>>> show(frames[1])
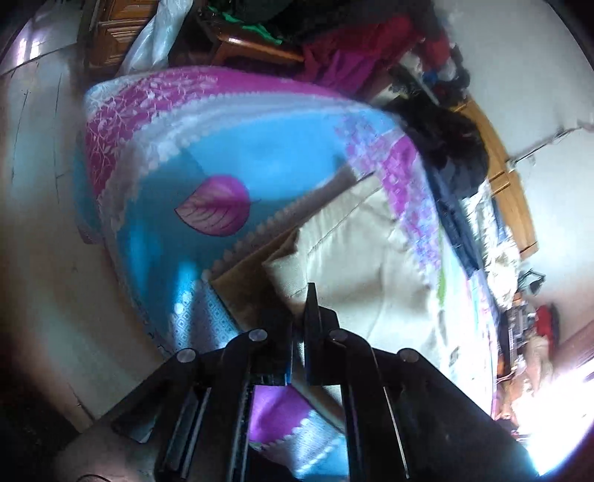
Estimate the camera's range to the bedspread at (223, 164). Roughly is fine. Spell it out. One hundred fifty-four millimetres
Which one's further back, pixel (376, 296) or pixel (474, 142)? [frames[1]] Pixel (474, 142)
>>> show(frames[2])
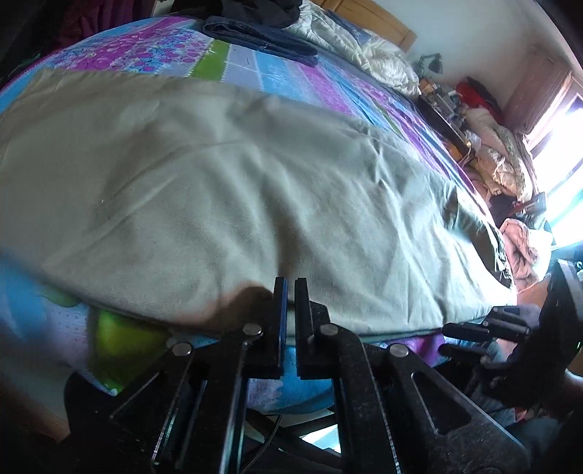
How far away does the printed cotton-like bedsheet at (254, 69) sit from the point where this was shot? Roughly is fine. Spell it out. Three hundred two millimetres
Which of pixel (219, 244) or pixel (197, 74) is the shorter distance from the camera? Pixel (219, 244)
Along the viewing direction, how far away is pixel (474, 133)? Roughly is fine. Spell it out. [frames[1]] Eight hundred seventy-three millimetres
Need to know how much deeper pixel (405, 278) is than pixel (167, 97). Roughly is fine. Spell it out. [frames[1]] Eighty-two millimetres
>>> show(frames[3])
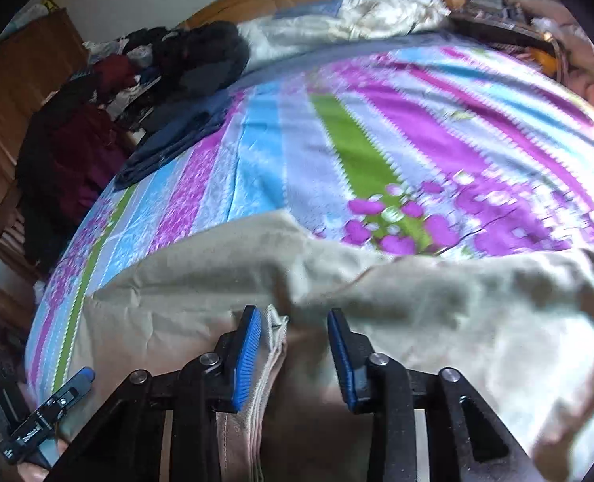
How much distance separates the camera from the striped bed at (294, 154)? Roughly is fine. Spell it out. Two hundred sixty-seven millimetres
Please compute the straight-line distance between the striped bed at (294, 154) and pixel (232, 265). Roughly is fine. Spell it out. One hundred sixty-four millimetres
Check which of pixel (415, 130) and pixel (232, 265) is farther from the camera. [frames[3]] Pixel (415, 130)
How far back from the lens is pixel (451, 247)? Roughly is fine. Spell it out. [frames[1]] Four hundred eighty-seven millimetres
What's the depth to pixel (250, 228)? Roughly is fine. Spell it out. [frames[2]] One hundred thirty-six millimetres
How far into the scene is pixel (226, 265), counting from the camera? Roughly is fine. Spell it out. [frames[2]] One hundred eighteen millimetres
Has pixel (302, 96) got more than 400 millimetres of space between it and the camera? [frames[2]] No
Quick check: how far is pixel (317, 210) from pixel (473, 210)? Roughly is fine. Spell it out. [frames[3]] One hundred twenty-four millimetres
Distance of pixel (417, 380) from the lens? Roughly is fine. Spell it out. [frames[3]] Sixty-six millimetres
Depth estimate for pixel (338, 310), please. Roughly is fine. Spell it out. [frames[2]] One hundred thirty-six millimetres
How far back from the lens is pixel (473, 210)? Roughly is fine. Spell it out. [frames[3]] One hundred forty-three millimetres
